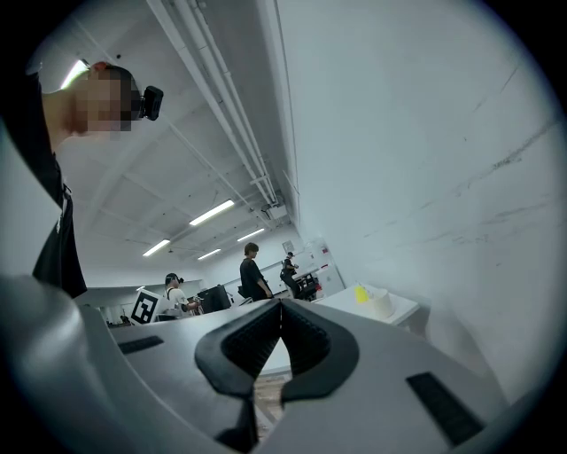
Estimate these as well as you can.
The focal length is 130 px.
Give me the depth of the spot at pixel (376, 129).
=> 345 millimeters
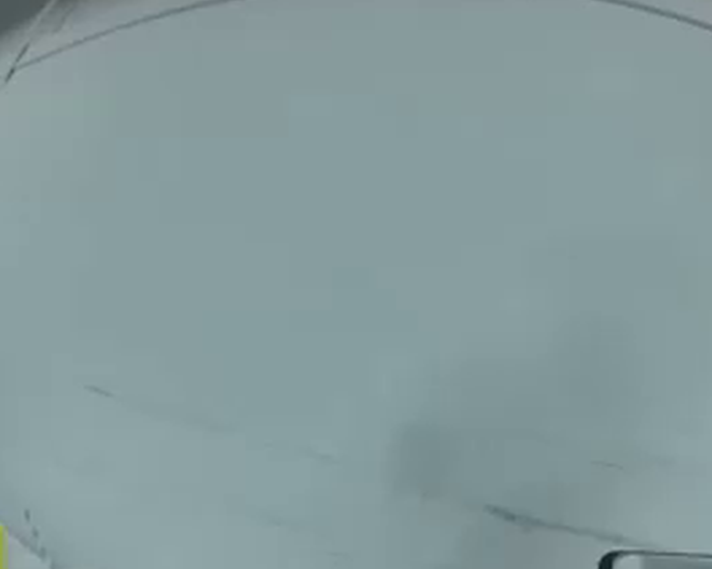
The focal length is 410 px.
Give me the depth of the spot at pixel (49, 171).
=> 980 millimeters
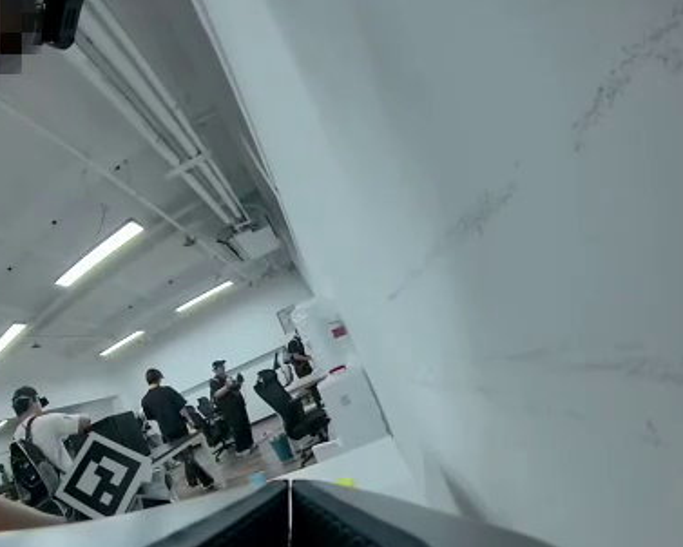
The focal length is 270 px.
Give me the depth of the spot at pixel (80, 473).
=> 113 millimeters
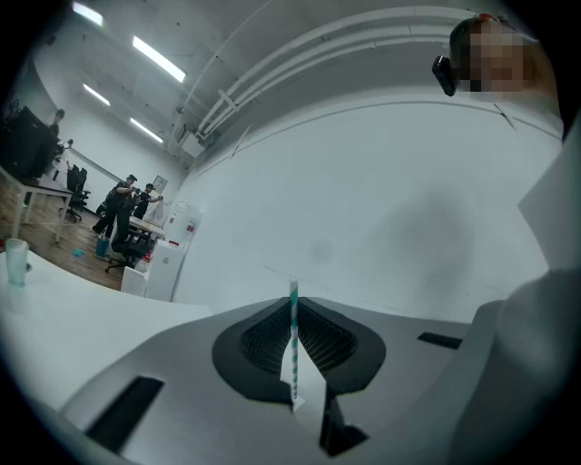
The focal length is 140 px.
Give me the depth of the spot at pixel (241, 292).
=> 600 millimeters
